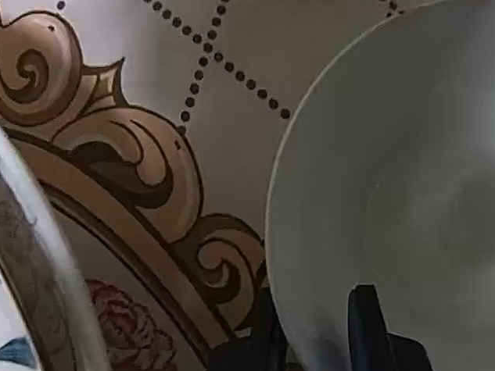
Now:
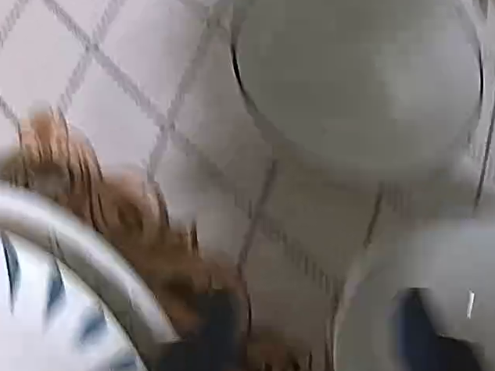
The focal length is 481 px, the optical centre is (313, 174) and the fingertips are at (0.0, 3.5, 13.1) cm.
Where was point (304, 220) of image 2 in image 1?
[273, 46]
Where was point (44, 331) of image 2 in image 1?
out of view
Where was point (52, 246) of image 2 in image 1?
out of view
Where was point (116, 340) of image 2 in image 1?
out of view
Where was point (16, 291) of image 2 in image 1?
out of view
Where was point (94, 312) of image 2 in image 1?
out of view
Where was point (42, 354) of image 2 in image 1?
out of view
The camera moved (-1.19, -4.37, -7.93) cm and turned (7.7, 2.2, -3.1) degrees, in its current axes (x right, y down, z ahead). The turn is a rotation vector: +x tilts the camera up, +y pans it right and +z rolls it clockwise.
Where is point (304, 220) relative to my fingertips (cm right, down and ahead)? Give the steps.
In image 1: (273, 46)
Lens distortion: small
With the camera's turn undone = (273, 46) rotated by (-7.7, -2.2, 3.1) degrees = (261, 110)
Parallax in y = 110 - 220 = -110 px
Pixels from centre = 110 - 174 = -64 px
Depth = (focal length × move down - pixels from centre × move ahead) / parallax = (481 × (-4.37) - (-64) × (-7.93)) / (-110) = (-2101.97 - 507.52) / (-110) = -2609.49 / (-110) = 23.7 cm
Right of the camera = (x - centre x) × depth / focal length = (304 - 313) × 23.7 / 481 = -0.4 cm
Down from the camera = (y - centre y) × depth / focal length = (220 - 174) × 23.7 / 481 = 2.3 cm
From the fingertips = (right, down, depth) - fingertips = (-0.4, 2.3, 23.7) - (0.0, 3.5, 13.1) = (-0.4, -1.2, 10.6) cm
Between the fingers? no
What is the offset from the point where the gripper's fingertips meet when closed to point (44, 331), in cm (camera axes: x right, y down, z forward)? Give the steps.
In image 1: out of view, so can't triangulate
Depth by eye ≈ 18.0 cm
Right of the camera ≈ -11.9 cm
Down from the camera ≈ 7.0 cm
From the fingertips = (right, down, depth) - fingertips = (-11.9, 7.0, 18.0) - (0.0, 3.5, 13.1) = (-11.9, 3.5, 4.9) cm
Between the fingers? no
